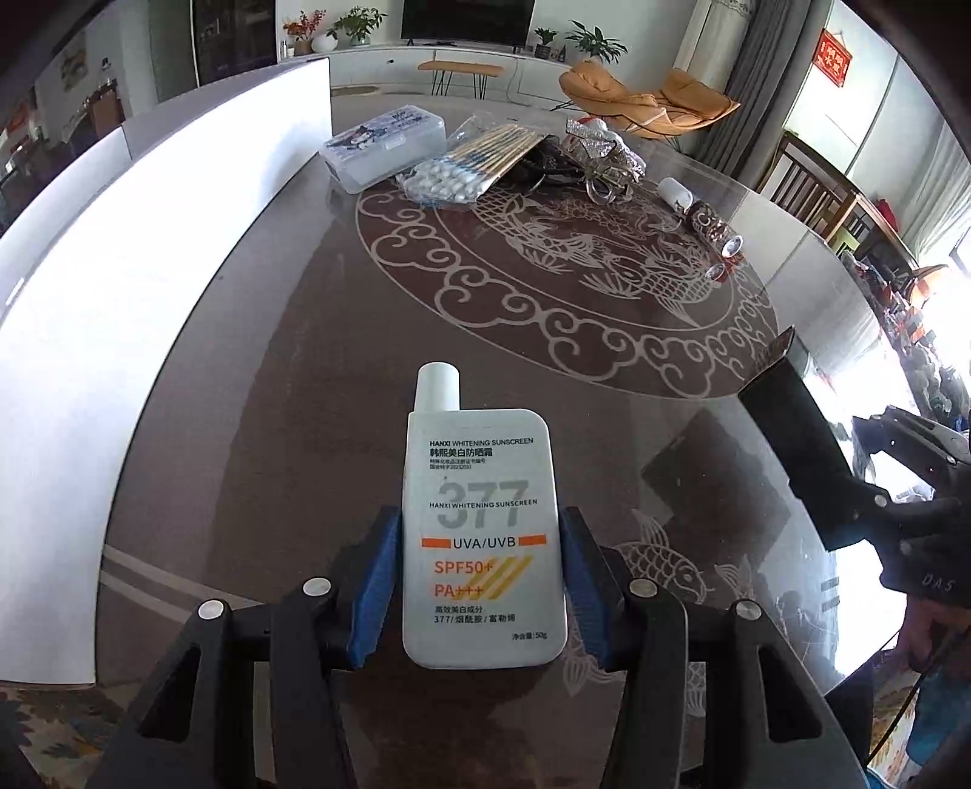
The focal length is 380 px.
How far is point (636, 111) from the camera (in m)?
1.141
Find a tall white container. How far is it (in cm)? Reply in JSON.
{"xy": [479, 587], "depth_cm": 10.2}
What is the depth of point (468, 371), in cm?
16.5
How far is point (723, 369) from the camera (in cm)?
19.2
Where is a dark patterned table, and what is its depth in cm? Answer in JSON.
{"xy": [273, 377], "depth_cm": 15.1}
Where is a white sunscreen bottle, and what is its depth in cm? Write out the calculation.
Location: (482, 539)
Edges: (402, 518), (558, 518)
Size in the image = 558 − 402 = 156 px
Real size ≈ 4.8 cm
Depth = focal length × real size ÷ size in the image = 380 × 4.8 ÷ 156 = 11.7 cm
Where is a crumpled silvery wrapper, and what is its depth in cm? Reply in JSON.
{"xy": [598, 148], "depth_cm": 23.5}
